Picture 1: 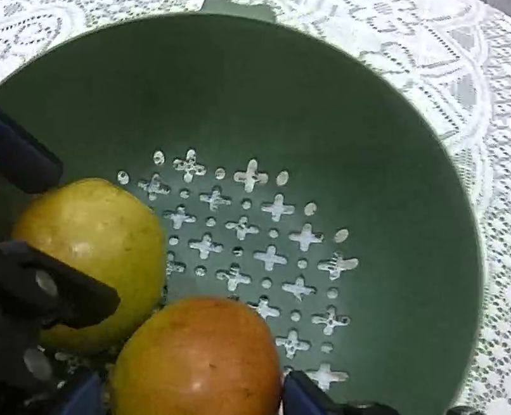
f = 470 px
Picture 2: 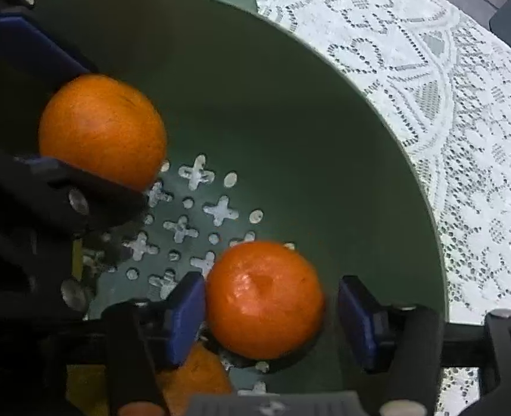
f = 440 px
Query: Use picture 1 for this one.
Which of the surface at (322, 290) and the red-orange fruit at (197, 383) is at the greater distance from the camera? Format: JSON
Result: {"result": "surface at (322, 290)"}
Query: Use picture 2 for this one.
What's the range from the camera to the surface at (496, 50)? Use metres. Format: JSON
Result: {"result_m": 0.36}
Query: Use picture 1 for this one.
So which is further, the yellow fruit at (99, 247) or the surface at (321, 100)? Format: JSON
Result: {"result": "surface at (321, 100)"}
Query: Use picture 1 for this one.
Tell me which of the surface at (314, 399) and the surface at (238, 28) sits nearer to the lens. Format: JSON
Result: {"result": "surface at (314, 399)"}
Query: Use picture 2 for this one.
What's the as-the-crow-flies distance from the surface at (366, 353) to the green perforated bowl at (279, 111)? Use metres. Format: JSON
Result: {"result_m": 0.10}
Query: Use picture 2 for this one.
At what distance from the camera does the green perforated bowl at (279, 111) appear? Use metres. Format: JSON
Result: {"result_m": 0.17}
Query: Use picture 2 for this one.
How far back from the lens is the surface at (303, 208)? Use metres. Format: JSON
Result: {"result_m": 0.19}
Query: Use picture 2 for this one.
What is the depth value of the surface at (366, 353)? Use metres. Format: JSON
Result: {"result_m": 0.10}
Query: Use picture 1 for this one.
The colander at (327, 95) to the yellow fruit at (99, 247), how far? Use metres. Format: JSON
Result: {"result_m": 0.11}
